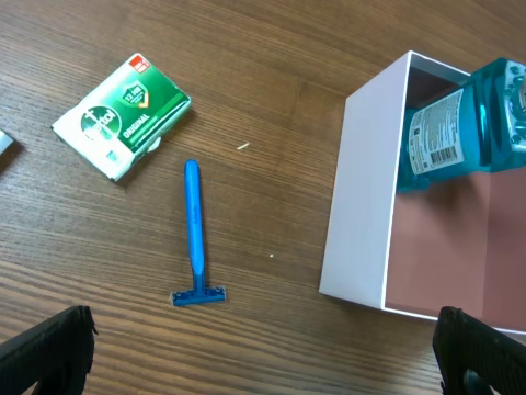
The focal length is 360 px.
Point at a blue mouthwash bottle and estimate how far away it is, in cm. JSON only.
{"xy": [473, 132], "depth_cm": 25.4}
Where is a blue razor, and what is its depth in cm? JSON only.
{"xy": [203, 294], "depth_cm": 27.7}
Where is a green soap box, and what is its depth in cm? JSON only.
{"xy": [119, 120], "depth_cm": 25.9}
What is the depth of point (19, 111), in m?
0.265
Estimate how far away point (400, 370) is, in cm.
32.9
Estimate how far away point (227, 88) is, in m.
0.316
